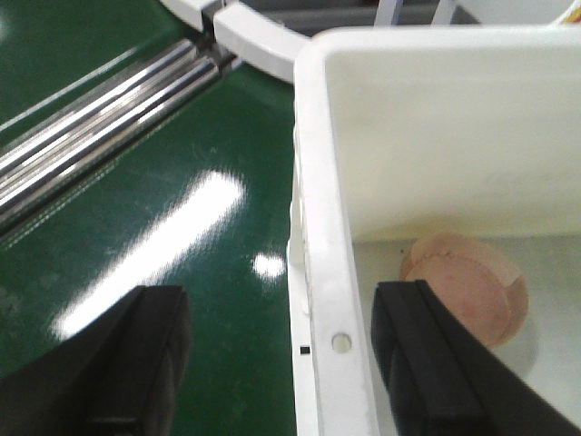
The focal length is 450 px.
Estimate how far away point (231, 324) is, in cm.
37.0
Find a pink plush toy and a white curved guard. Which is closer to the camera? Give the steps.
Pink plush toy: at (481, 286), depth ≈ 31.2 cm
White curved guard: at (263, 43), depth ≈ 47.6 cm
Compare the depths: 31.2 < 47.6
Closer to the camera: pink plush toy
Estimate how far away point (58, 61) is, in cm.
52.0
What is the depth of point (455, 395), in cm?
7.5
